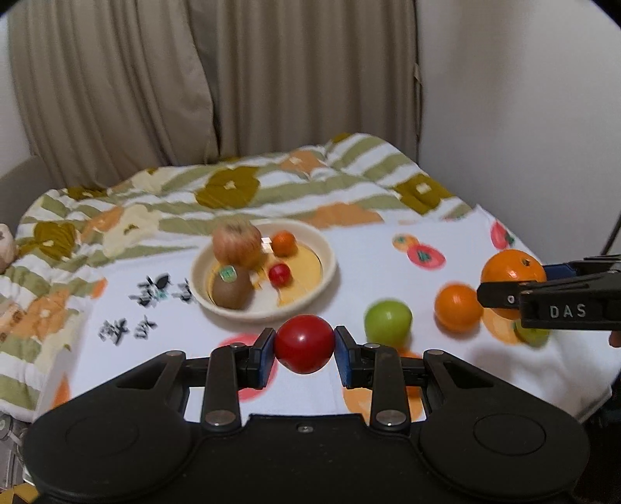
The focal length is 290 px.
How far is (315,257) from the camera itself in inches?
16.19

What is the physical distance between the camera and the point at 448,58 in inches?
34.53

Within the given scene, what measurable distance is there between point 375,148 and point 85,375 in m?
1.163

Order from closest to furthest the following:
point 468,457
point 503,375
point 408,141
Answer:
point 468,457 < point 503,375 < point 408,141

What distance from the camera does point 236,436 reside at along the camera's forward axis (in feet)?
0.184

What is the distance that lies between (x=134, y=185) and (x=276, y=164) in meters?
0.714

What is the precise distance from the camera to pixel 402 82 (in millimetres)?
1158

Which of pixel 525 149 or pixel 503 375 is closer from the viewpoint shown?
pixel 503 375

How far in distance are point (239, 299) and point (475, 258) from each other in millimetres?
354

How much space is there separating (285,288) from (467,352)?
0.780 ft

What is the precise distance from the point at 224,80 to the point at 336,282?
1.149 meters

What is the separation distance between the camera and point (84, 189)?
1199mm

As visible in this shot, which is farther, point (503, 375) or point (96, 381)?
point (96, 381)

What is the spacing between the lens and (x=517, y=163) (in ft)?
2.354

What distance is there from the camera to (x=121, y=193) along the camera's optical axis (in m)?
1.193

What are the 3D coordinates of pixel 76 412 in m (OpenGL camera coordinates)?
(-0.059, -0.037, -0.050)

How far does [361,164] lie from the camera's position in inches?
42.84

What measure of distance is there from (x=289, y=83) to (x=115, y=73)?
851 millimetres

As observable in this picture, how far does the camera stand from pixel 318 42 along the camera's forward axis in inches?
40.80

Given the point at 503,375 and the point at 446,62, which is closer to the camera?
the point at 503,375

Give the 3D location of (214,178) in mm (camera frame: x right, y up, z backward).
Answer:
(-356, 356, -1062)

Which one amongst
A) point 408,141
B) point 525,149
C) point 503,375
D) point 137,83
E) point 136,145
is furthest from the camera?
point 408,141

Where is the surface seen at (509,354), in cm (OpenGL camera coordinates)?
(23.8, -9.9, -26.4)
